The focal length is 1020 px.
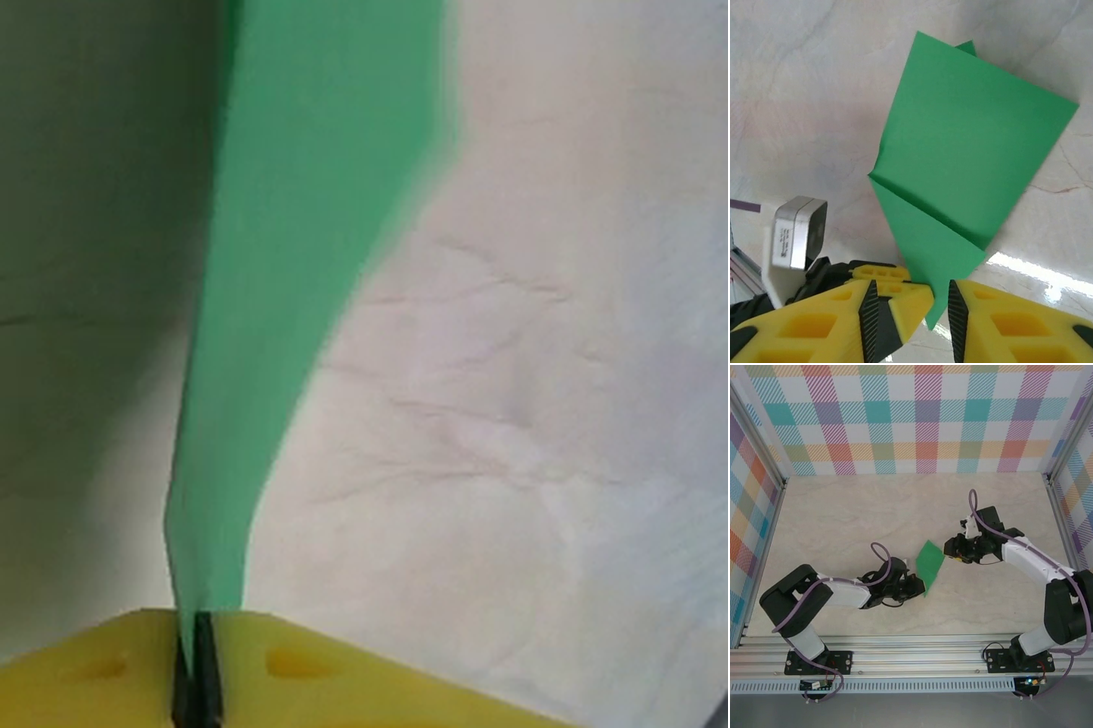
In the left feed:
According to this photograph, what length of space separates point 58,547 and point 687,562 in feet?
0.805

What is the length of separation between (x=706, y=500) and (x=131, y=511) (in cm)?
24.1

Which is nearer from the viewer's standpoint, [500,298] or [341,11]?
[341,11]

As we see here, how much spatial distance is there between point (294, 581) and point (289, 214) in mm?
51

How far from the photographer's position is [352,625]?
15.7 cm

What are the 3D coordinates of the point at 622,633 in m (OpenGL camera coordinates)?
(0.063, -0.066, -0.274)

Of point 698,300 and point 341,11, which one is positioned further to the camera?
point 698,300

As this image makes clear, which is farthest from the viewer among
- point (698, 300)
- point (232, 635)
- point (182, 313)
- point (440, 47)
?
point (698, 300)

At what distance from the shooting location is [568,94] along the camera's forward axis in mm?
188

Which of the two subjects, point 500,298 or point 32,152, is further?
point 500,298

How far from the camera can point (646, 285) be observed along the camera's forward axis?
241 millimetres

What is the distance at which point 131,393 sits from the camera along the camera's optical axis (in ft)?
0.353

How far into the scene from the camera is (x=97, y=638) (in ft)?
0.269

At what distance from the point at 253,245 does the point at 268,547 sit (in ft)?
0.136

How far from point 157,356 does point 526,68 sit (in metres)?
0.093

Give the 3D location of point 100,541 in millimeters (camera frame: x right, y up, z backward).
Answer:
(-28, -19, -108)

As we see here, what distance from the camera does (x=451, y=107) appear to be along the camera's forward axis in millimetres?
154

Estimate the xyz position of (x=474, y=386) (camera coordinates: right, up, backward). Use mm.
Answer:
(18, -3, -177)

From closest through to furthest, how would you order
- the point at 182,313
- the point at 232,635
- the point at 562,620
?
the point at 232,635 → the point at 182,313 → the point at 562,620

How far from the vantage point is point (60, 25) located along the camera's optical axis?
0.294ft

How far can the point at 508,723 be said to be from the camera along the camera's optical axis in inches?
2.90

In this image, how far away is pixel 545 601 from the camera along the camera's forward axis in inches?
8.82

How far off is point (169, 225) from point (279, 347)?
0.025 m
